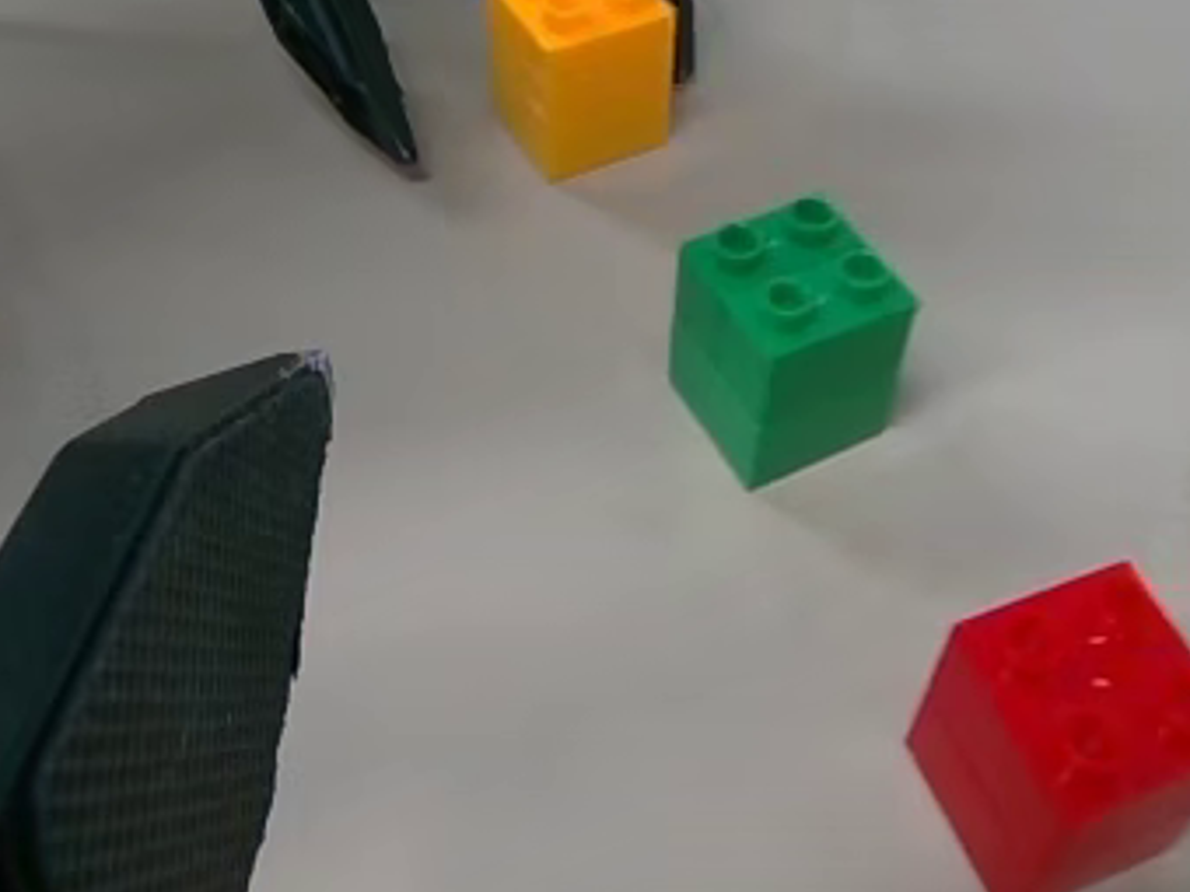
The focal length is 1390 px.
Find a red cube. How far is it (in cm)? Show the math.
Location: (1076, 732)
Edge pixels: (1004, 606), (1145, 860)
Span in pixels = √((1145 − 1004)² + (860 − 606)²) = 291 px
Actual span ≈ 4.1 cm
Depth = focal length × actual span / span in pixels = 1390 × 4.1 / 291 = 19.6 cm
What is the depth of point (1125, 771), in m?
0.179
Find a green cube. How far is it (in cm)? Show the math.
Location: (789, 334)
Edge pixels: (739, 221), (844, 450)
Span in pixels = √((844 − 739)² + (450 − 221)²) = 252 px
Actual span ≈ 4.5 cm
Depth = focal length × actual span / span in pixels = 1390 × 4.5 / 252 = 24.8 cm
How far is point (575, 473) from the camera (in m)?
0.245
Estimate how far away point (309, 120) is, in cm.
31.2
